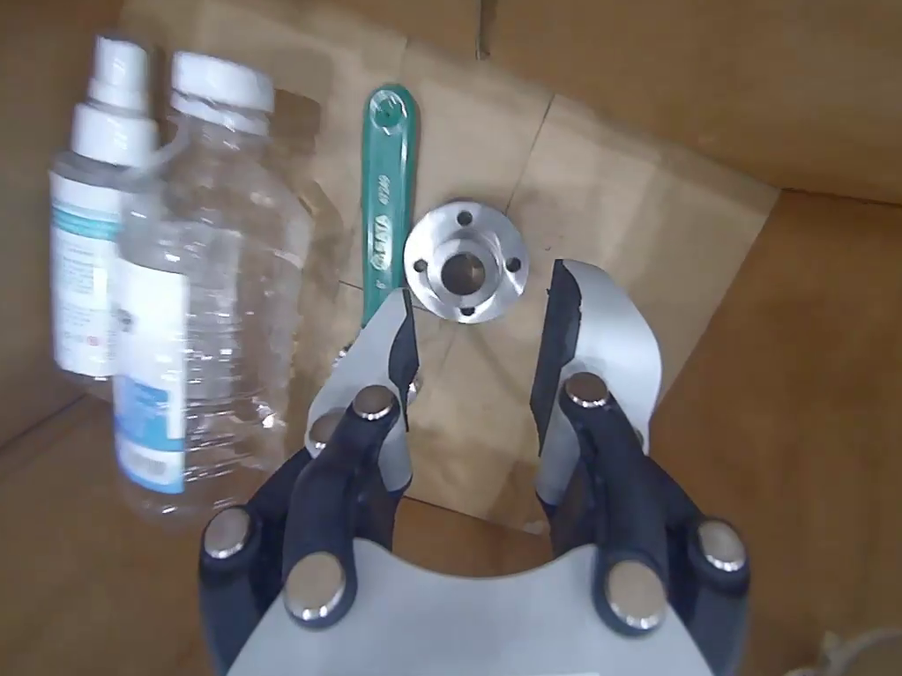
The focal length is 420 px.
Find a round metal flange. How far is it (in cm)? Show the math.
Pixel: (466, 265)
Edges: (406, 262), (528, 262)
Size in pixels = 528 − 406 = 122 px
Physical size ≈ 5.3 cm
Distance from the camera = focal length × physical size ÷ size in pixels = 420 × 5.3 ÷ 122 = 18.2 cm
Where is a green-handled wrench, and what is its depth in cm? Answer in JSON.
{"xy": [386, 186], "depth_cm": 17.5}
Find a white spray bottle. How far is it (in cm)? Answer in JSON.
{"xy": [100, 204], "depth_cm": 15.1}
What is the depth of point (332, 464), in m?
0.073
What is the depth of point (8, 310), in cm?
15.6
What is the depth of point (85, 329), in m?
0.166
